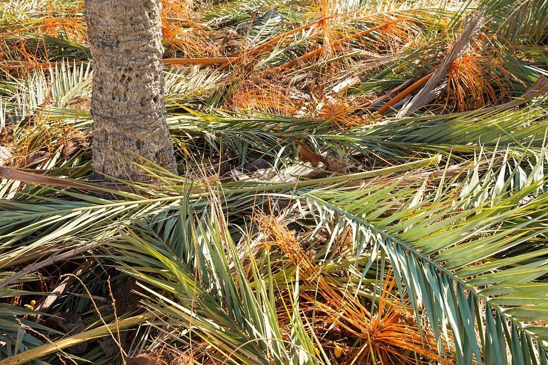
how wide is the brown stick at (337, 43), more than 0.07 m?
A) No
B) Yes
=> A)
